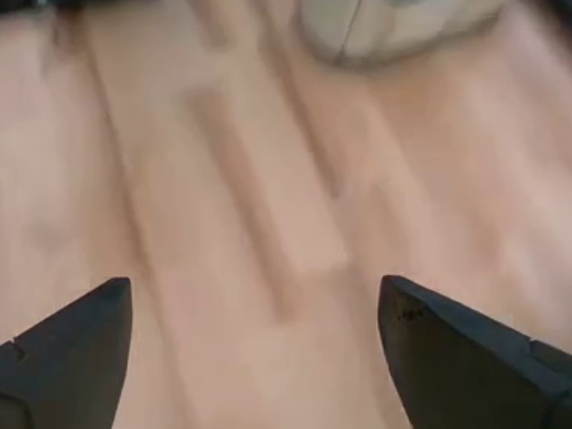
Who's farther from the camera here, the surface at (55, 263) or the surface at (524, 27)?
surface at (524, 27)
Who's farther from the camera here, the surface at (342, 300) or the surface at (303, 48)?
surface at (303, 48)
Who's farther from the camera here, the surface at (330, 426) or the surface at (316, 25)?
surface at (316, 25)
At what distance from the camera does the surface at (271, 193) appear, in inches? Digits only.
14.6
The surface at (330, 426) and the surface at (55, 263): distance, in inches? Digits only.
8.2
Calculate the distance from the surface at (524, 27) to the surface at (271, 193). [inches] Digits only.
10.8
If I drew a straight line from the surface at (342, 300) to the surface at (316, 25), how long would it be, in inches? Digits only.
8.6
